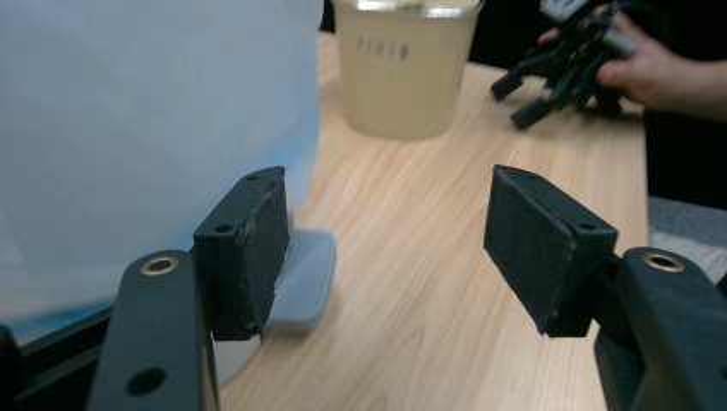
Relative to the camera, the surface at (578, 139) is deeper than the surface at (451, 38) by 0.093 m.
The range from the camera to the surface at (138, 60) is 0.083 m.
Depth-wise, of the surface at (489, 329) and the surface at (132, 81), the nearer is the surface at (132, 81).
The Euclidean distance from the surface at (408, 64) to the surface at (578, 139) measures 0.229 m.
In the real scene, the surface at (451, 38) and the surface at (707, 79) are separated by 0.282 m, point to point.
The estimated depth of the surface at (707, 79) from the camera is 0.384 m.
